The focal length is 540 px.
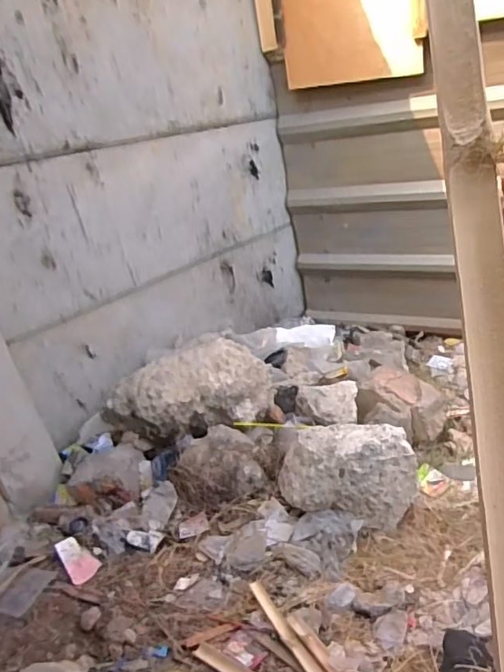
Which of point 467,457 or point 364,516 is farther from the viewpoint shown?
point 467,457

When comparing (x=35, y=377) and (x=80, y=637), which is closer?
(x=80, y=637)

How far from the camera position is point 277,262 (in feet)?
7.932

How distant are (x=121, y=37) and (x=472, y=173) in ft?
5.497

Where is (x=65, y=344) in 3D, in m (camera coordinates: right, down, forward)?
(-0.515, 0.054, 1.735)

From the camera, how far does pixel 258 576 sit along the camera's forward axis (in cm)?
117.3

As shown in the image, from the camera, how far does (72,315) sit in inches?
68.77

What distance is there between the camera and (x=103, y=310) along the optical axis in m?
1.825

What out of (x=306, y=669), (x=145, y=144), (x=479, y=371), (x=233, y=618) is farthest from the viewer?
(x=145, y=144)

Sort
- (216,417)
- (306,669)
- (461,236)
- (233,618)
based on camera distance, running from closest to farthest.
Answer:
1. (461,236)
2. (306,669)
3. (233,618)
4. (216,417)

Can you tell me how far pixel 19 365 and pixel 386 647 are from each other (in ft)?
3.943

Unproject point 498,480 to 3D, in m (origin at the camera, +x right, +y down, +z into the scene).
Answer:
(0.126, 0.074, 0.251)

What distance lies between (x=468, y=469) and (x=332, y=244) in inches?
48.80

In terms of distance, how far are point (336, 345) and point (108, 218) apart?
0.827m

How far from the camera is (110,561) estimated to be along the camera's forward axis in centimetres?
130.5

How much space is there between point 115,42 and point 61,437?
110.3cm

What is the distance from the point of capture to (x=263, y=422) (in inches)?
63.38

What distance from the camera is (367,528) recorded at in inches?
48.69

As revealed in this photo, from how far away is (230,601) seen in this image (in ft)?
3.677

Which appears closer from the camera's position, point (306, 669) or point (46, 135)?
point (306, 669)

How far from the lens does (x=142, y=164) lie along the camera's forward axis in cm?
188.4

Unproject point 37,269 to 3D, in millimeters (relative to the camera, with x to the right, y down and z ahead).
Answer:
(-540, -143, 1647)

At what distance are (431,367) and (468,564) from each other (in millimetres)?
928
